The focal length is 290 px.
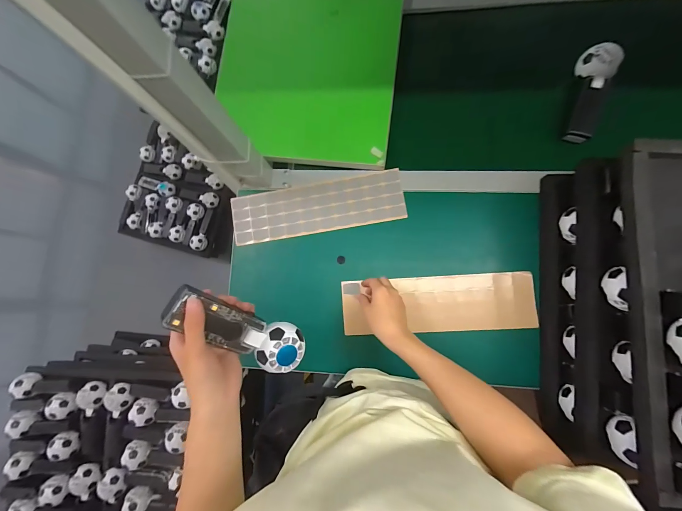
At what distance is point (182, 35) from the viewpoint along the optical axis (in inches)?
42.77

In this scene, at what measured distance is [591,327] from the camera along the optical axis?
0.416 m

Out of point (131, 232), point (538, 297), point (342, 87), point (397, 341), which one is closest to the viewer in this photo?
point (397, 341)

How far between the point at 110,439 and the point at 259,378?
429mm

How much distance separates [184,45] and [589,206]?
1360 millimetres

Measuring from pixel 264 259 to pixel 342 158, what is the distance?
0.367 m

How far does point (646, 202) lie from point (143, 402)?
1.021 m

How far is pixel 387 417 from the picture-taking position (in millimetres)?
320

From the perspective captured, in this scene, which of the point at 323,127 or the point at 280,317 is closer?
the point at 280,317

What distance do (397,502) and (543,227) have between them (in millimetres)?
503

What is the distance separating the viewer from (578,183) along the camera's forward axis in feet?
1.503

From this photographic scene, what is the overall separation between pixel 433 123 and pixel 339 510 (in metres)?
0.770

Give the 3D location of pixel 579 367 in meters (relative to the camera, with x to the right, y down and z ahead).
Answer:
(0.351, 0.165, 0.427)

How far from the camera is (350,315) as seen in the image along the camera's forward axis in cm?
53.6

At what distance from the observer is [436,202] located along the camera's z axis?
0.557 metres

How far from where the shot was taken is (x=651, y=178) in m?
0.356

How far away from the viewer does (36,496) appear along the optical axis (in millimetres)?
724

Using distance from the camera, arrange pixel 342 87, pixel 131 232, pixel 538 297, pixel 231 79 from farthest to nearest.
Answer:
pixel 131 232 > pixel 342 87 > pixel 231 79 > pixel 538 297

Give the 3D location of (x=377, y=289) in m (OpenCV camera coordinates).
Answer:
(0.059, 0.055, 0.472)

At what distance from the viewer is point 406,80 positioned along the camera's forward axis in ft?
2.291

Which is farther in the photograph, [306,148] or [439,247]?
[306,148]

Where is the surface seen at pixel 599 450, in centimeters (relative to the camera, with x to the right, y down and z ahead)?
(34.4, 26.0, 38.5)

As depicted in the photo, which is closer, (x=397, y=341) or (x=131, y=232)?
(x=397, y=341)
